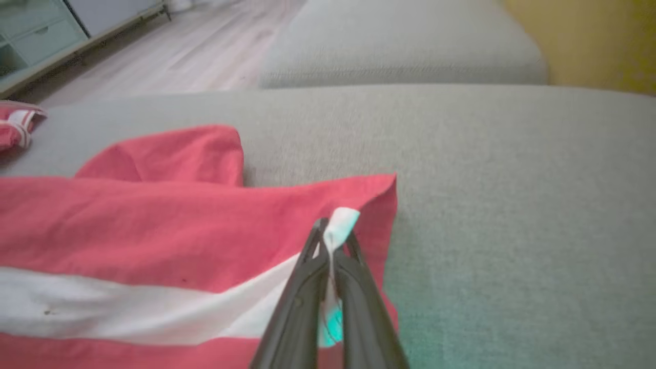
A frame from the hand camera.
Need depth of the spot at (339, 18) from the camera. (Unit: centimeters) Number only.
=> 54.0
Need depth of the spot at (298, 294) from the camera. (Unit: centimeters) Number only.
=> 6.8
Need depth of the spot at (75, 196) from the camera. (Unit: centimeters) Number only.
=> 12.5
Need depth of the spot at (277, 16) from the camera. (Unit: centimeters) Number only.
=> 197.3
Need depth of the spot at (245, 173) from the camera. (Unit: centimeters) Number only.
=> 21.6
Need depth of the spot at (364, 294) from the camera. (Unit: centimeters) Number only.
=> 6.7
